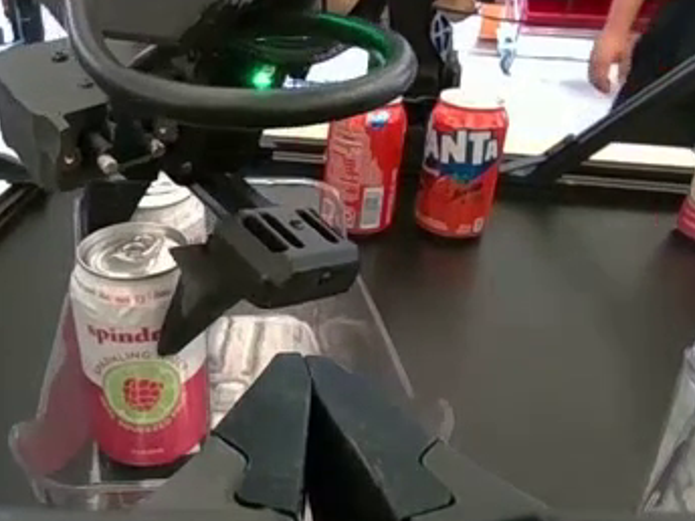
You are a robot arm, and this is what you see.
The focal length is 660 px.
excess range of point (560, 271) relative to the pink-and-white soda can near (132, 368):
28.0 cm.
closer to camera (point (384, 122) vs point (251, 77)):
Point (251, 77).
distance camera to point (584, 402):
44.7 cm.
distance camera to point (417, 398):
43.2 cm.
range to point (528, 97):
356.2 cm.
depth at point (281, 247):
23.2 cm.
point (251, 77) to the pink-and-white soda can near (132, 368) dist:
15.7 cm.
